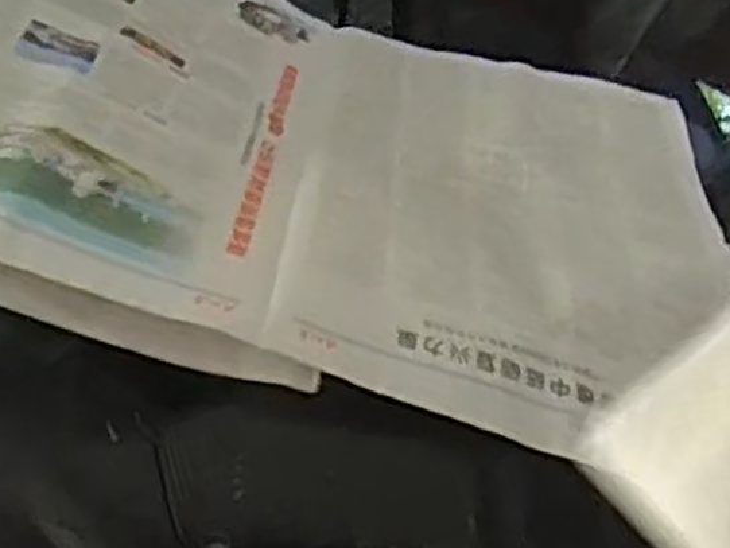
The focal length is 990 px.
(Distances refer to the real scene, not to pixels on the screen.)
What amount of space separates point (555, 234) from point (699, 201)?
0.186 metres

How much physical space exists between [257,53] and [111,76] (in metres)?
0.206

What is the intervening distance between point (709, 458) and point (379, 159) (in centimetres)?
47.5

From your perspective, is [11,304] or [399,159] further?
[399,159]

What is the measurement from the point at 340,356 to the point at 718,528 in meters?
0.275

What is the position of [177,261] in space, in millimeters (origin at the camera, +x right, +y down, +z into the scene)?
(-139, -9, 723)

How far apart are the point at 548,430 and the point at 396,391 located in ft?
0.373

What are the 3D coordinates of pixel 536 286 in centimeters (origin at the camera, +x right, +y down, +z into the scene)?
(13.7, 0.9, 82.1)

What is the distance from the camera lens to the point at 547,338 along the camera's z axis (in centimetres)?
77.9

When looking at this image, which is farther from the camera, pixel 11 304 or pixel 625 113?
pixel 625 113

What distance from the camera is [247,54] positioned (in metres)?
0.971

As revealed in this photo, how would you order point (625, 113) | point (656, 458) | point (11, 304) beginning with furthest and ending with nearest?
point (625, 113), point (11, 304), point (656, 458)

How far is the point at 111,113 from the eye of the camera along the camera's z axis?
78.8cm

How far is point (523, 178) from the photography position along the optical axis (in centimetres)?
96.4

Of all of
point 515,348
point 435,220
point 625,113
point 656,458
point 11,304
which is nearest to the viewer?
point 656,458

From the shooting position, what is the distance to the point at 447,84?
1.072 m

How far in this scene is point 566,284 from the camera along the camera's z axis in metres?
0.827

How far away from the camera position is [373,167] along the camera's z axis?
3.040ft

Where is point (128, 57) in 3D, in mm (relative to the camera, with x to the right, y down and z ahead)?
(-205, -189, 841)

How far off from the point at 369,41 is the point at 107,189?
1.508 feet

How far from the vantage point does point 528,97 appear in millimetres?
1062

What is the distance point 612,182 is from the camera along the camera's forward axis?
976mm

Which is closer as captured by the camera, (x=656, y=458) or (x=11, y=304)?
(x=656, y=458)
